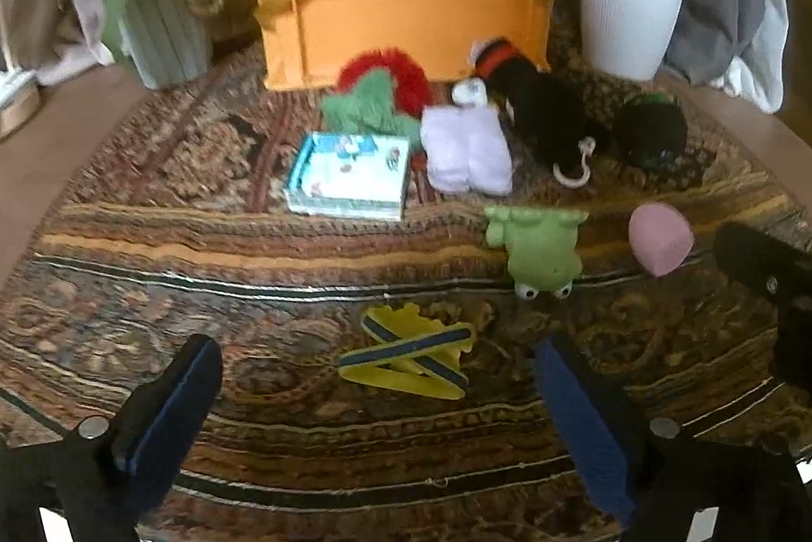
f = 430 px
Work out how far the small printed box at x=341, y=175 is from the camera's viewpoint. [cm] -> Looks like 25.2 cm.
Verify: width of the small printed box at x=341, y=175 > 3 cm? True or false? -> True
